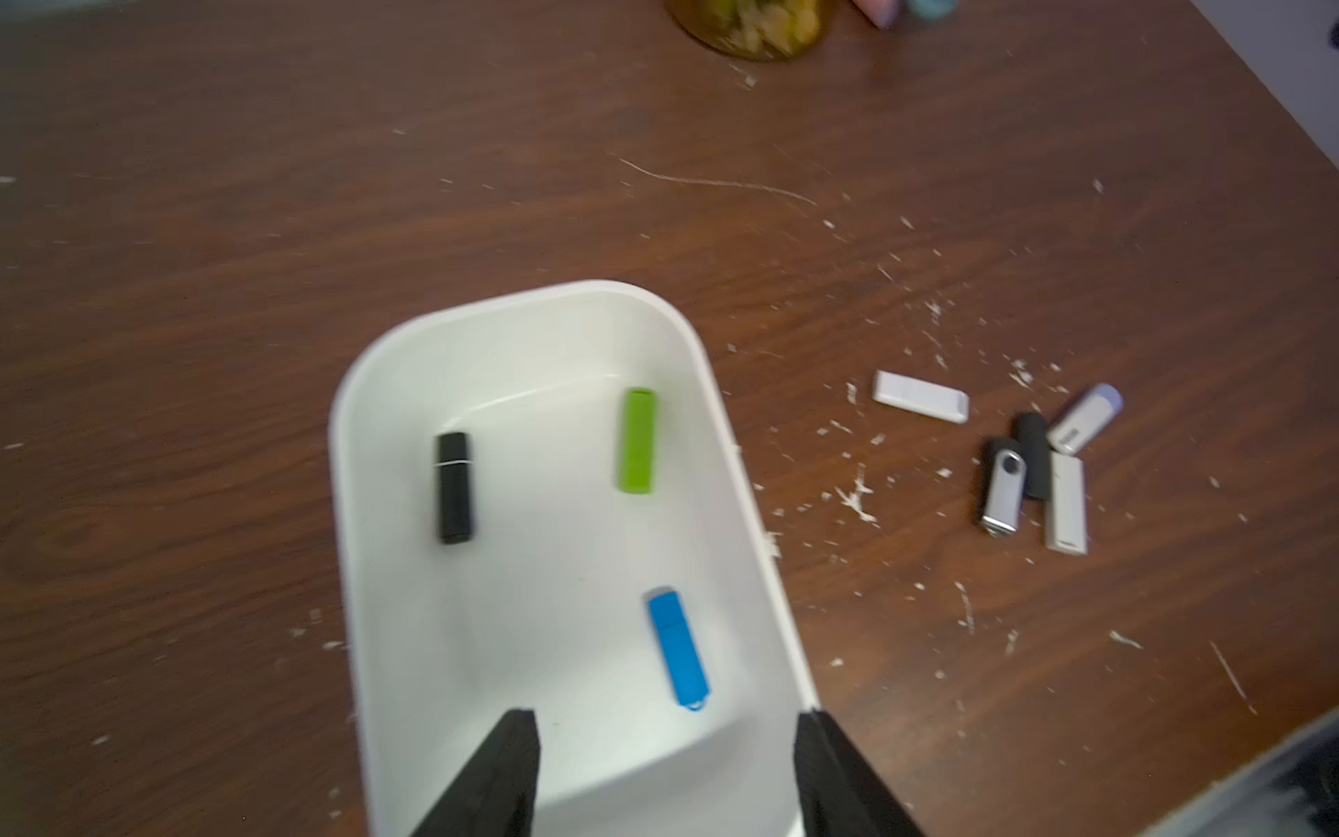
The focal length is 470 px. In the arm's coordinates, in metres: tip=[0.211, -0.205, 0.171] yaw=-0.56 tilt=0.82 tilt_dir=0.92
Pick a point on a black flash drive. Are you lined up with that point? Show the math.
Black flash drive: pixel (454, 487)
Spot straight below the gripper: (638, 657)
Offset right in the picture ≈ -0.102 m
Offset up in the picture ≈ 0.079 m
Picture right, in the arm's axes = (cos(yaw), sin(yaw)) = (cos(-0.56), sin(-0.56)) = (0.847, -0.531)
Picture up, in the arm's axes = (-sin(yaw), cos(yaw)) = (0.531, 0.847)
Move = offset right × picture right + offset up × picture up = -0.102 × (0.847, -0.531) + 0.079 × (0.531, 0.847) = (-0.044, 0.121) m
Target = tip + move = (0.211, -0.205) + (-0.044, 0.121) = (0.167, -0.084) m
Distance to move = √((-0.044)² + 0.121²) = 0.129 m
Lined up (within 0.02 m)? 0.129 ≥ 0.02, so no
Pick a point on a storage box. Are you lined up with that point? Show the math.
Storage box: pixel (508, 304)
Spot straight below the gripper: (638, 657)
Offset right in the picture ≈ -0.069 m
Offset up in the picture ≈ 0.150 m
Picture right, in the arm's axes = (cos(yaw), sin(yaw)) = (cos(-0.56), sin(-0.56)) = (0.847, -0.531)
Picture up, in the arm's axes = (-sin(yaw), cos(yaw)) = (0.531, 0.847)
Move = offset right × picture right + offset up × picture up = -0.069 × (0.847, -0.531) + 0.150 × (0.531, 0.847) = (0.021, 0.164) m
Target = tip + move = (0.211, -0.205) + (0.021, 0.164) = (0.232, -0.041) m
Distance to move = √(0.021² + 0.164²) = 0.165 m
Lined up (within 0.02 m)? 0.165 ≥ 0.02, so no
